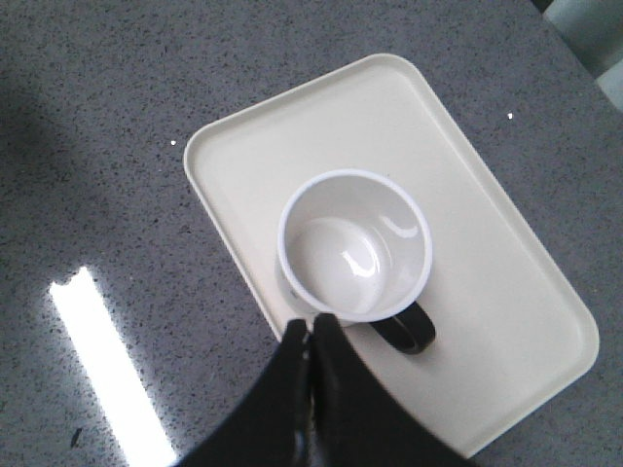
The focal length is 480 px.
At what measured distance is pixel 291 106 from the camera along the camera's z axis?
1.320ft

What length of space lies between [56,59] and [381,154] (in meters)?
0.27

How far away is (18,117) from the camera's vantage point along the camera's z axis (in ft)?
1.22

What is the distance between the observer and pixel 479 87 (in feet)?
1.44

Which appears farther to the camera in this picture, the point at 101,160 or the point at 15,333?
the point at 101,160

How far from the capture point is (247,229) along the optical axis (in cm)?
36.5

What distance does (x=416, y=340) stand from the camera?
0.29 m

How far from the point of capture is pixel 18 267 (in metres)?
0.34

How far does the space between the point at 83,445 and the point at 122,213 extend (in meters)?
0.16

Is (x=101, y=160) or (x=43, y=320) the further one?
(x=101, y=160)

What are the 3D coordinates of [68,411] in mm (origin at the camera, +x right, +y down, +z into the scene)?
(-156, 123, 315)

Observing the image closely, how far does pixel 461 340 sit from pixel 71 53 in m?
0.38

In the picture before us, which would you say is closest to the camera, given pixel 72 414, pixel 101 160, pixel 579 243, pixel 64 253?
pixel 72 414

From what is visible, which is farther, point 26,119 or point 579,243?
point 579,243

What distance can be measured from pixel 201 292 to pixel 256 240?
0.180 ft

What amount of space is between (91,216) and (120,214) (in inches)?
0.78

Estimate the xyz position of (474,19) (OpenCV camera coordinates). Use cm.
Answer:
(15.8, -19.3, 46.1)

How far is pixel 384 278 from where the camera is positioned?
34.9cm

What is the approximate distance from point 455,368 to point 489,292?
6.6 cm

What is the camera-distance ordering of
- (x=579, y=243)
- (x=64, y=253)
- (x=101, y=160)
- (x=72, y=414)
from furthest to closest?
(x=579, y=243) > (x=101, y=160) > (x=64, y=253) > (x=72, y=414)

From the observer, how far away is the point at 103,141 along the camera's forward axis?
1.229 feet

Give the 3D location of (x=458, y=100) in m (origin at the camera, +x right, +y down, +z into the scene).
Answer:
(0.133, -0.109, 0.430)

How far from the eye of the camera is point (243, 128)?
39.1 centimetres
